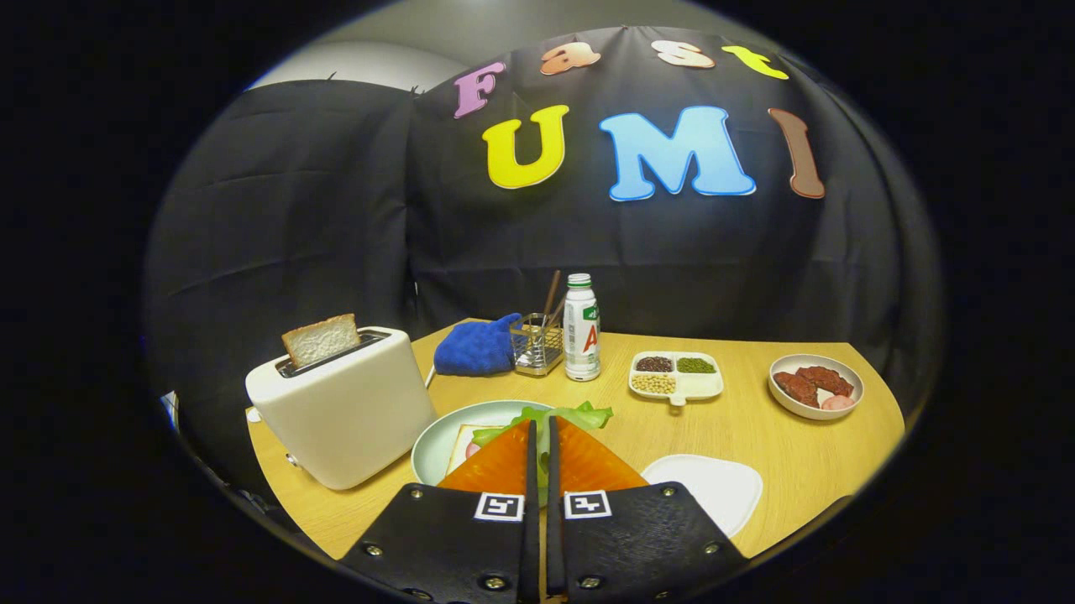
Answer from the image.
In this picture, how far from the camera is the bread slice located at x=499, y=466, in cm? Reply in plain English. Depth: 9.1 cm.
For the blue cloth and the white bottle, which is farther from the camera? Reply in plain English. The blue cloth is the more distant one.
